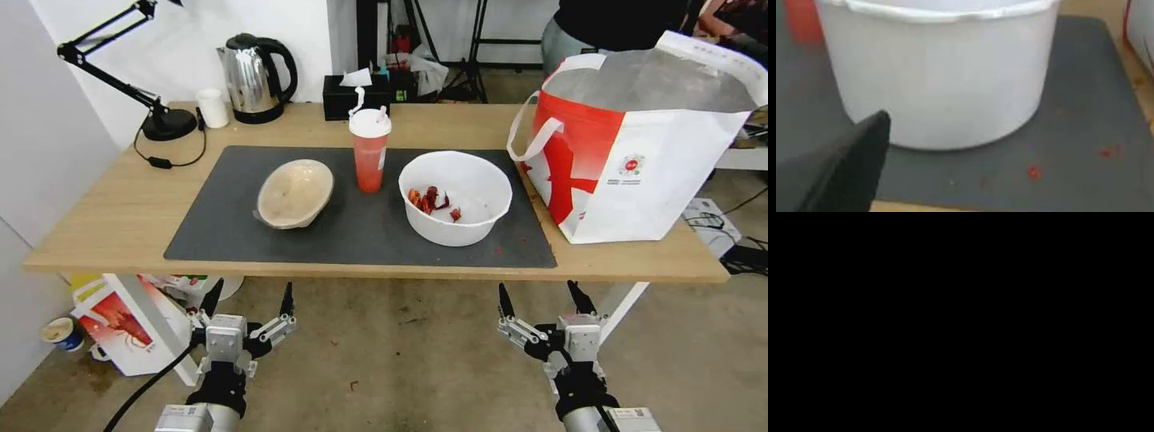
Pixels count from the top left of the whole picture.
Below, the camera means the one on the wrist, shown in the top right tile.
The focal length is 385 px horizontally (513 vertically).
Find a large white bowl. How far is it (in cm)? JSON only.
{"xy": [934, 39], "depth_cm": 25.4}
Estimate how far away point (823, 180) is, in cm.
8.4
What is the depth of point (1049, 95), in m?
0.40
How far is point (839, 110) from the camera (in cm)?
34.7
